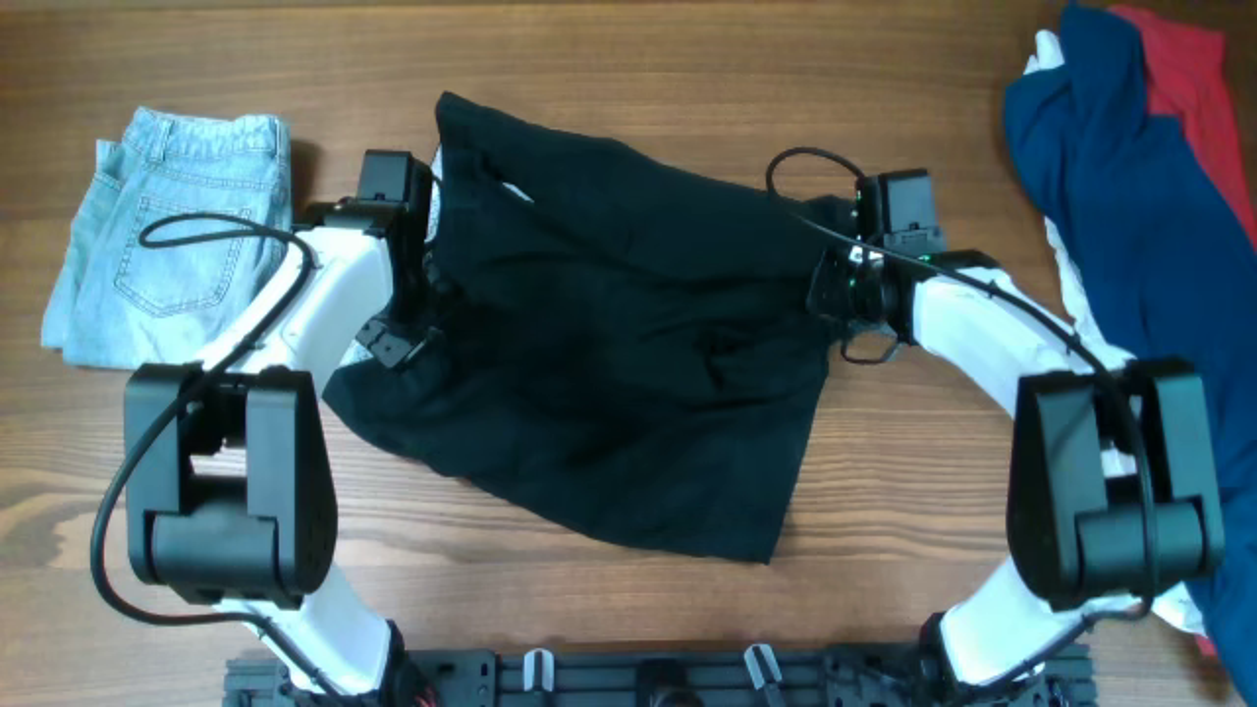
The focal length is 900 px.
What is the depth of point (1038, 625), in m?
0.55
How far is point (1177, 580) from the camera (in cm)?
48.2
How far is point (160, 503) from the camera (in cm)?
46.4
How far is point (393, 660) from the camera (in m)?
0.70
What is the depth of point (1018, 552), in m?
0.52
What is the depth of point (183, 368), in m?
0.47
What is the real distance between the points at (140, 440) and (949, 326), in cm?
50.7
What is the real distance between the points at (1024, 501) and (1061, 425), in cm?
5.4
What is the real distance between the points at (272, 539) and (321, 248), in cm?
21.6
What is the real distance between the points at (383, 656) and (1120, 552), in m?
0.51
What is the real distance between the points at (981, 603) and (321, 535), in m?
0.44
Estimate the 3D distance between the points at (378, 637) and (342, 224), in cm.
30.6
